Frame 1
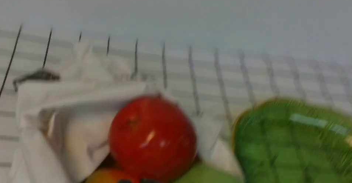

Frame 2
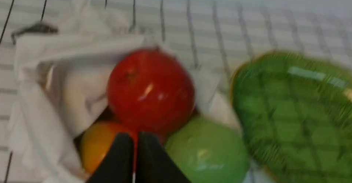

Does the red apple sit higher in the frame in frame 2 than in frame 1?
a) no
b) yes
b) yes
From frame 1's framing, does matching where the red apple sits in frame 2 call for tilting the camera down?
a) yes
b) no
a) yes
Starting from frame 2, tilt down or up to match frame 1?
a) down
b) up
b) up
